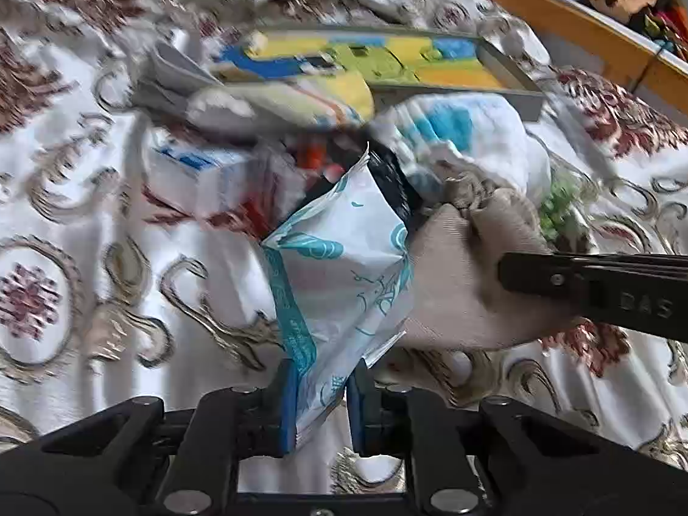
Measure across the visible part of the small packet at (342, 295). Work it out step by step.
Actual span ≈ 4.1 cm
Opposite edges: (276, 307), (409, 284)
Apparent span = √((409 - 276)² + (307 - 284)²) = 135 px
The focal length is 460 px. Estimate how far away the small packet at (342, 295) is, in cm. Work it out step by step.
Depth = focal length × actual span / apparent span = 460 × 4.1 / 135 = 14.0 cm
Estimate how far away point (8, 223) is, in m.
0.222
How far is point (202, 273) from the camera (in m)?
0.241
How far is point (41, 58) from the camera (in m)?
0.410
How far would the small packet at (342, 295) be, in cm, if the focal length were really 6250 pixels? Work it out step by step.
Depth = focal length × actual span / apparent span = 6250 × 4.1 / 135 = 189.8 cm
